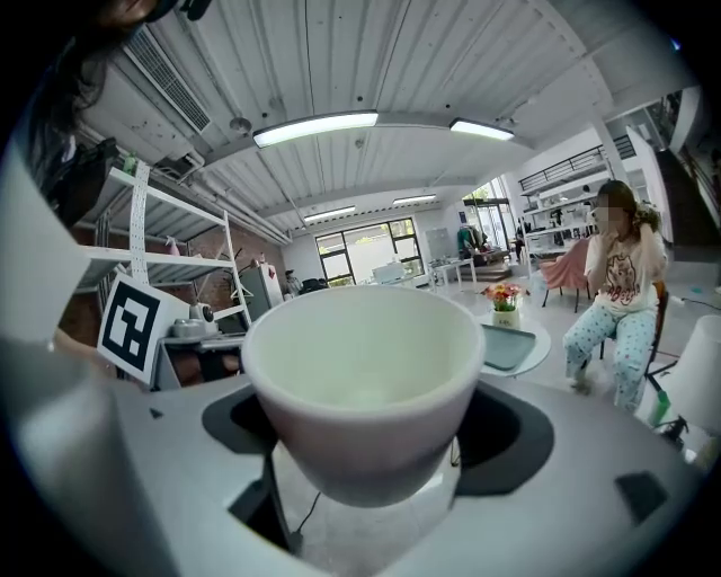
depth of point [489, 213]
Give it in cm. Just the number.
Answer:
470.4
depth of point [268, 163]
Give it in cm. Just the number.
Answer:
189.6
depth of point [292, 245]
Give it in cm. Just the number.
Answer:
465.6
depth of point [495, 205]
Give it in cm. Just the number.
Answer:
457.7
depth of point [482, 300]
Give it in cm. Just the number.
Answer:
276.2
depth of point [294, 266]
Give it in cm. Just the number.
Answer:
471.3
